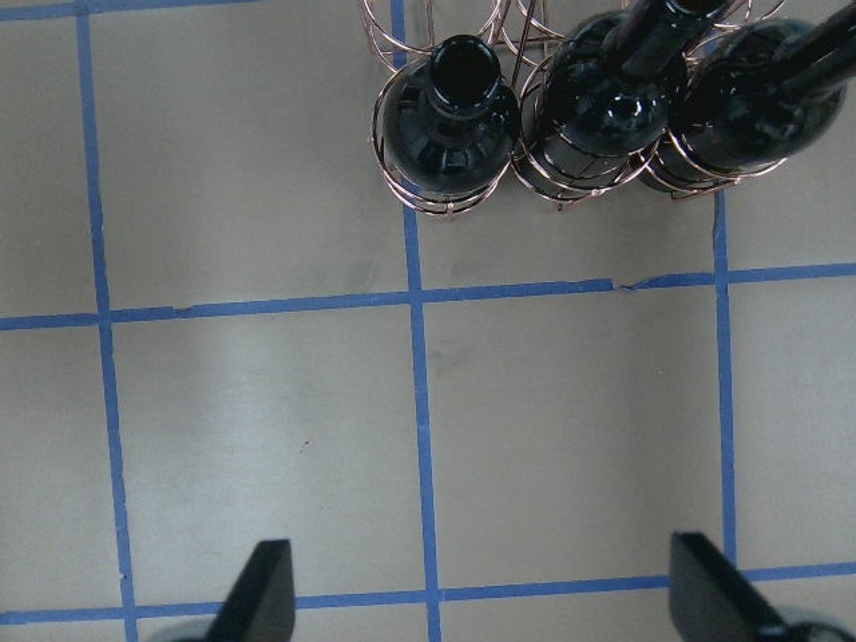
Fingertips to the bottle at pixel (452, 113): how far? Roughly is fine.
Looks like 16cm.
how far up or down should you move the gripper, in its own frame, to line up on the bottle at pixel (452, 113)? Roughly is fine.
It's 13cm up in the gripper's frame.
